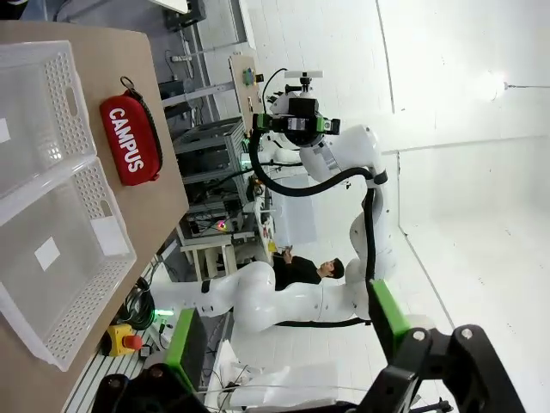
Q1. What depth would a depth sensor at the camera report for the point at (475, 48)?
A1. 323 cm

Q2. Check: the point at (288, 358) nearer than 120 cm to camera? Write 1 for yes and 0 for no.
A2. 0

Q3. what is distance of the point at (489, 133) to the camera
A3. 368 cm

